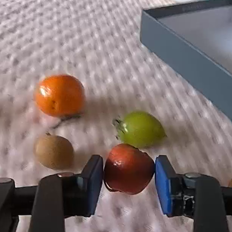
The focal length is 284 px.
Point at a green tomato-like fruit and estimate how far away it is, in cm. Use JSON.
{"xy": [140, 129], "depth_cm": 20.4}
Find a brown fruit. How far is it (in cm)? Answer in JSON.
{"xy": [53, 151], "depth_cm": 18.5}
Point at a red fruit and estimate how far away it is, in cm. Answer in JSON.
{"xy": [129, 174], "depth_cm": 15.3}
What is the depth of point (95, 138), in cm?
22.0
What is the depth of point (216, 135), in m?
0.231
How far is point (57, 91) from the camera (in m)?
0.213
